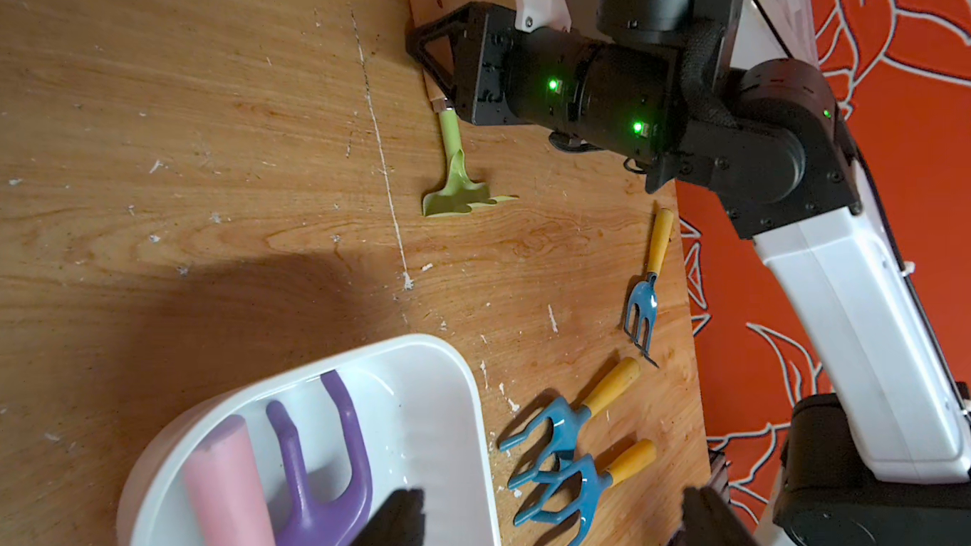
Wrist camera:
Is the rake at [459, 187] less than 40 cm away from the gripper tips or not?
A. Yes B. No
A
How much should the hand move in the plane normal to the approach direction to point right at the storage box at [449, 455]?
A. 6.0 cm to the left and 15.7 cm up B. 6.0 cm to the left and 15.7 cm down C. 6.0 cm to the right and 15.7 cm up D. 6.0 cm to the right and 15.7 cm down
B
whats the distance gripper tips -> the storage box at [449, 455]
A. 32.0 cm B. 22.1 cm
B
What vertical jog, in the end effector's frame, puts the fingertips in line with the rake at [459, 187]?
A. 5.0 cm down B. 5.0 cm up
A
